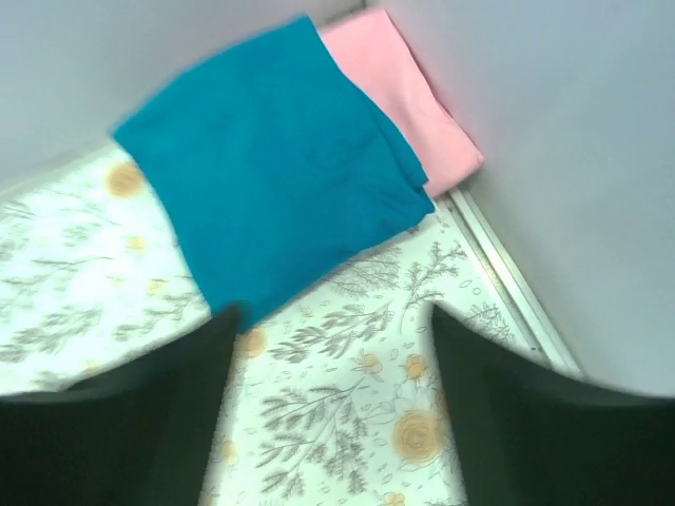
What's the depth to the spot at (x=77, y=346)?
14.5 inches

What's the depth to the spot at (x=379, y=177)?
13.1 inches

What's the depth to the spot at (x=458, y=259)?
14.4 inches

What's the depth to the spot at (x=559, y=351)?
13.7 inches

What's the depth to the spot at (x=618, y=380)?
12.1 inches

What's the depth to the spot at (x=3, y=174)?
15.9 inches

